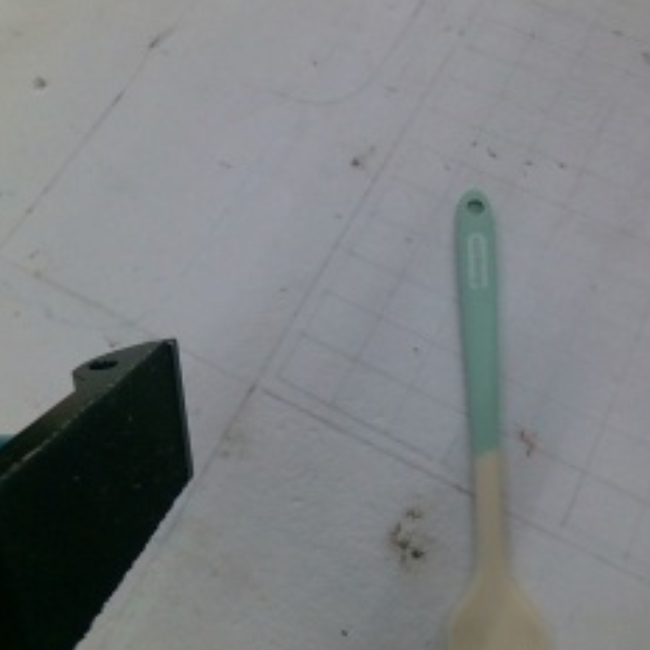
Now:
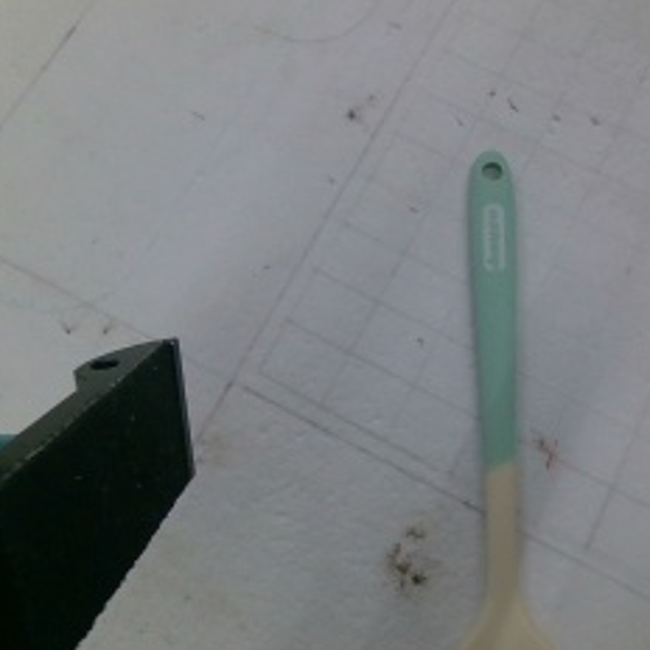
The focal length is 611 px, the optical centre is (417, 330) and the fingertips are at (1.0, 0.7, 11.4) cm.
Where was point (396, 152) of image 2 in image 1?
[394, 193]
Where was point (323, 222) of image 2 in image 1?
[332, 251]
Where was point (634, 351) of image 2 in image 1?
[600, 356]
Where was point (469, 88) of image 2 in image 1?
[454, 139]
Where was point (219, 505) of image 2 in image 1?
[243, 492]
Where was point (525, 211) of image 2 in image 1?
[504, 240]
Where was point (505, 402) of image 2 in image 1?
[489, 399]
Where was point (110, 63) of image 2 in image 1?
[151, 122]
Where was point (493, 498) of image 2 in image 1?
[481, 482]
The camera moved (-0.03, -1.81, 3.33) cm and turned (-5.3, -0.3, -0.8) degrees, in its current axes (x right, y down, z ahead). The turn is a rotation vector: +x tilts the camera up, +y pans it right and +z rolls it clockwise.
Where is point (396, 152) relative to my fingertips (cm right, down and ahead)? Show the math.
Same point in image 1: (394, 193)
Lens distortion: small
With the camera's turn undone = (394, 193) rotated by (5.3, 0.3, 0.8) degrees = (399, 132)
Disparity in y = 132 − 152 = -20 px
Pixels from centre = 132 − 330 = -198 px
Depth = (focal length × move down − pixels from centre × move ahead) ÷ disparity = (611 × (-1.81) − (-198) × 3.33) ÷ (-20) = (-1105.91 − (-659.34)) ÷ (-20) = -446.57 ÷ (-20) = 22.3 cm
Right of the camera = (x − centre x) × depth ÷ focal length = (396 − 417) × 22.3 ÷ 611 = -0.8 cm
Down from the camera = (y − centre y) × depth ÷ focal length = (152 − 330) × 22.3 ÷ 611 = -6.5 cm
From the fingertips = (right, down, depth) − fingertips = (-0.8, -6.5, 22.3) − (1.0, 0.7, 11.4) = (-1.8, -7.2, 10.9) cm
Is that point where the fingertips would close? no
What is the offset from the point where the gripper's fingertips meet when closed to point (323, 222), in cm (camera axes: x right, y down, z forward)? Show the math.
Same point in image 1: (332, 251)
Lens distortion: small
With the camera's turn undone = (332, 251) rotated by (5.3, 0.3, 0.8) degrees = (335, 192)
Disparity in y = 192 − 222 = -30 px
Pixels from centre = 192 − 330 = -138 px
Depth = (focal length × move down − pixels from centre × move ahead) ÷ disparity = (611 × (-1.81) − (-138) × 3.33) ÷ (-30) = (-1105.91 − (-459.54)) ÷ (-30) = -646.37 ÷ (-30) = 21.5 cm
Right of the camera = (x − centre x) × depth ÷ focal length = (323 − 417) × 21.5 ÷ 611 = -3.3 cm
Down from the camera = (y − centre y) × depth ÷ focal length = (222 − 330) × 21.5 ÷ 611 = -3.8 cm
From the fingertips = (right, down, depth) − fingertips = (-3.3, -3.8, 21.5) − (1.0, 0.7, 11.4) = (-4.3, -4.5, 10.1) cm
Is that point where the fingertips would close? no
